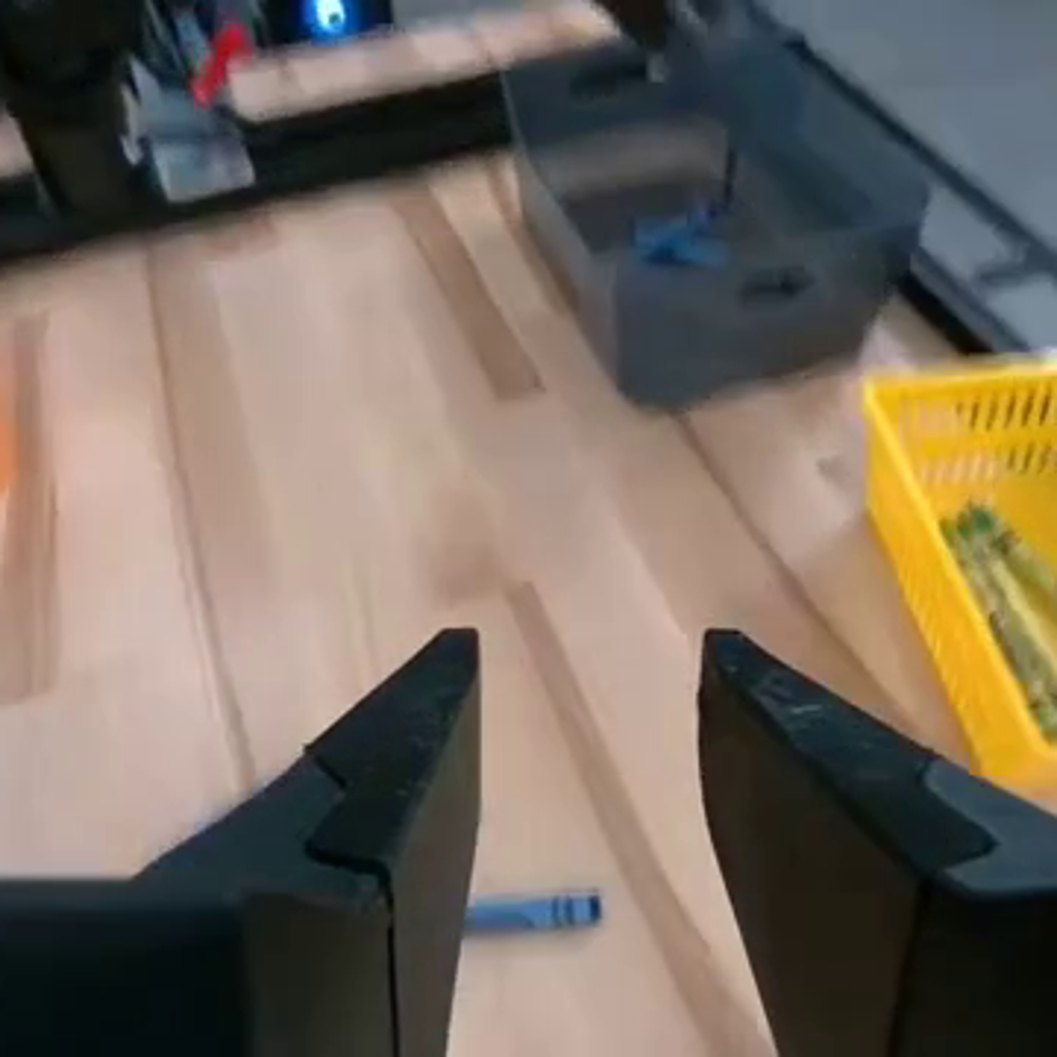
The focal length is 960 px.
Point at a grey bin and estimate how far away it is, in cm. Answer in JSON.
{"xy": [694, 327], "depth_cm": 39.1}
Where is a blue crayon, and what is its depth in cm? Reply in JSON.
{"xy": [571, 908], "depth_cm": 28.6}
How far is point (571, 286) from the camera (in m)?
0.462
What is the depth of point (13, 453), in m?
0.427
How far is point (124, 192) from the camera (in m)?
0.520
